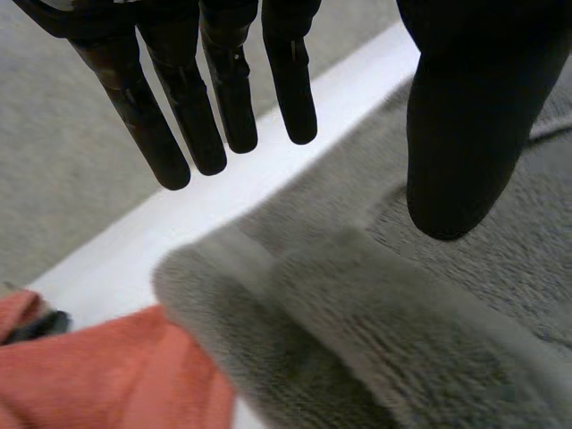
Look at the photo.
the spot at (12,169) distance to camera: 0.528 meters
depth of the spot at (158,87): 0.587 meters
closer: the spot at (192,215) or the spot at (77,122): the spot at (192,215)
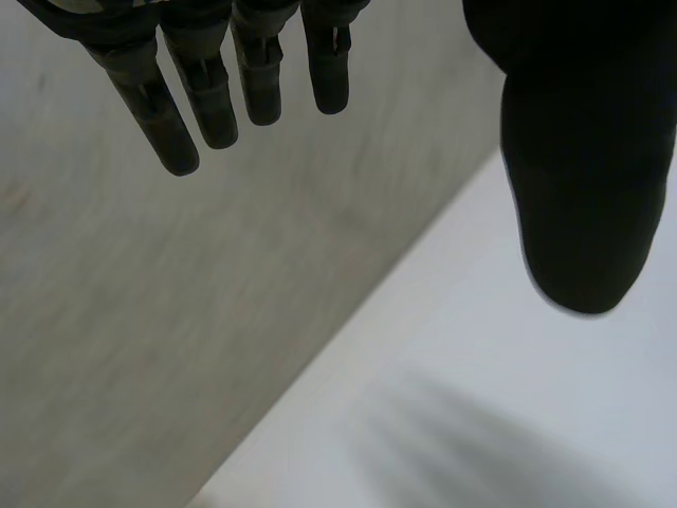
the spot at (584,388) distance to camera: 0.251 meters
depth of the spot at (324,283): 0.608 meters
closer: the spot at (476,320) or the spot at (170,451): the spot at (476,320)
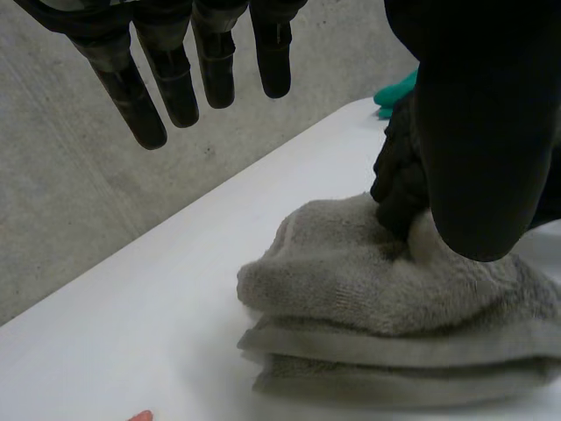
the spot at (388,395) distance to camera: 0.200 meters
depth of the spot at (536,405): 0.172 meters
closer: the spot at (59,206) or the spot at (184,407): the spot at (184,407)
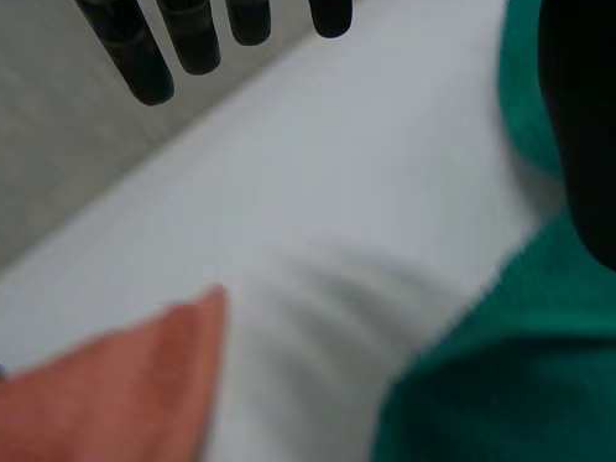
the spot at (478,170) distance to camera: 0.285 meters
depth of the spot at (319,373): 0.233 meters
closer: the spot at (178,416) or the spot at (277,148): the spot at (178,416)
